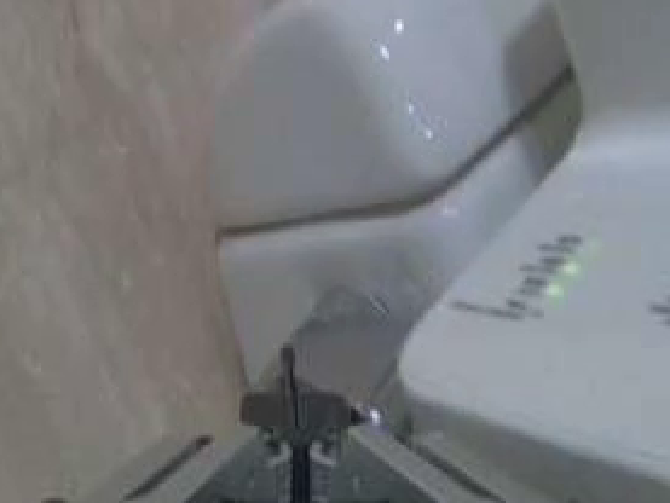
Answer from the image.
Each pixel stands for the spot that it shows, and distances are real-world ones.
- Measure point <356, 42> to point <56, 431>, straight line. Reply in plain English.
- The distance is about 6.3 inches.
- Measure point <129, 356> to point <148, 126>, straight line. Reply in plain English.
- The distance is about 3.0 inches.
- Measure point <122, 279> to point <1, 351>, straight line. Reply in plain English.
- The distance is about 2.2 inches.
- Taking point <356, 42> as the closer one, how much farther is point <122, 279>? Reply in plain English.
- 2.2 inches, approximately.
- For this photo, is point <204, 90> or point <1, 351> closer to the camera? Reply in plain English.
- The closer one is point <1, 351>.
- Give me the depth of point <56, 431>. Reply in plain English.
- Looks like 11.7 inches.
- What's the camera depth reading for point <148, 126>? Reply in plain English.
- Estimated at 13.5 inches.
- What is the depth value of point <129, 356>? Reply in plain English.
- Depth: 12.7 inches.
